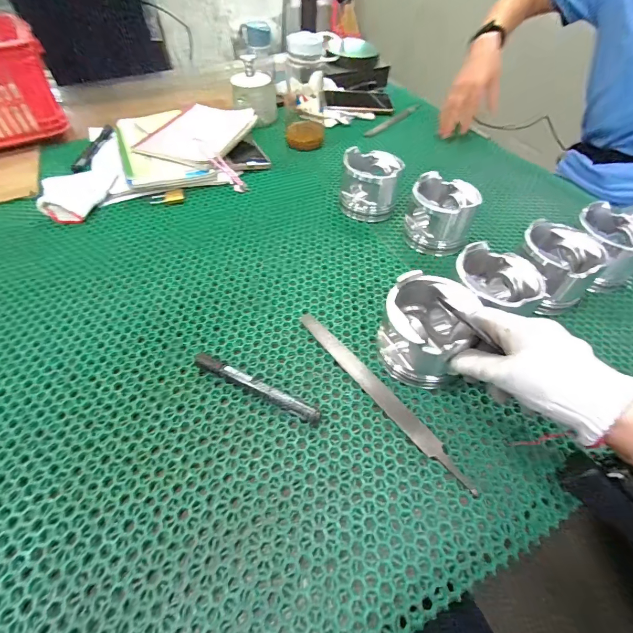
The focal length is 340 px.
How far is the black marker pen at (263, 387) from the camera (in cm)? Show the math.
Edge pixels: (195, 357), (319, 420)
Physical size parallel to the image plane: about 14.3 cm
Size in pixels = sqrt((319 - 195)^2 + (420 - 357)^2) = 139 px
Distance from the camera = focal length * physical size / size in pixels = 340 * 14.3 / 139 = 35.0 cm
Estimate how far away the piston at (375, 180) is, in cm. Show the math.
Edge pixels: (372, 150), (372, 223)
Physical size parallel to the image plane: about 11.7 cm
Size in pixels = 223 - 150 = 73 px
Distance from the camera = focal length * physical size / size in pixels = 340 * 11.7 / 73 = 54.5 cm
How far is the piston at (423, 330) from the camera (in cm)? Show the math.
Edge pixels: (422, 271), (422, 388)
Physical size parallel to the image plane: about 12.2 cm
Size in pixels = 388 - 271 = 117 px
Distance from the camera = focal length * physical size / size in pixels = 340 * 12.2 / 117 = 35.5 cm
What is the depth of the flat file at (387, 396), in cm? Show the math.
Edge pixels: (305, 314), (477, 494)
Physical size parallel to the image plane: about 25.8 cm
Size in pixels = sqrt((477 - 305)^2 + (494 - 314)^2) = 249 px
Distance from the camera = focal length * physical size / size in pixels = 340 * 25.8 / 249 = 35.2 cm
